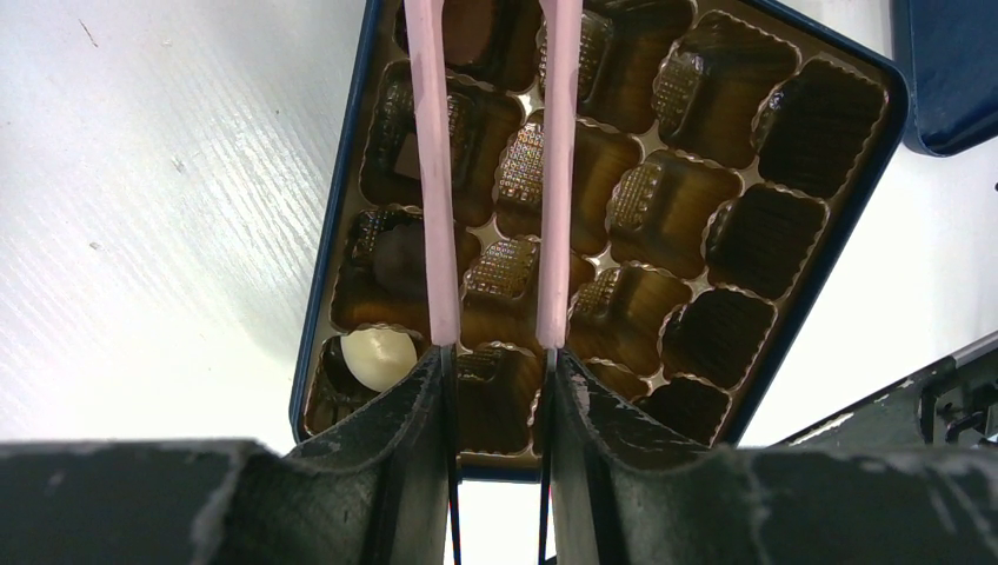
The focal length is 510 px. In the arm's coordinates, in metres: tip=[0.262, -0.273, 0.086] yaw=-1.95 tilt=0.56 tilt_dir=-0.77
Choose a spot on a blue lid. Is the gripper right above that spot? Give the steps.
Blue lid: at (944, 28)
Going straight down, the gripper lands at: (459, 265)
Error right in the picture ≈ 0.223 m
Error up in the picture ≈ 0.094 m
Picture right, in the arm's axes = (cos(yaw), sin(yaw)) = (cos(-1.95), sin(-1.95)) = (-0.370, -0.929)
Picture up, in the arm's axes = (-sin(yaw), cos(yaw)) = (0.929, -0.370)
Move = error right * picture right + error up * picture up = 0.223 * (-0.370, -0.929) + 0.094 * (0.929, -0.370) = (0.005, -0.242) m
Target = tip + move = (0.262, -0.273) + (0.005, -0.242) = (0.267, -0.515) m
Distance to move = sqrt(0.005^2 + (-0.242)^2) = 0.242 m
Lined up (within 0.02 m)? 0.242 >= 0.02, so no
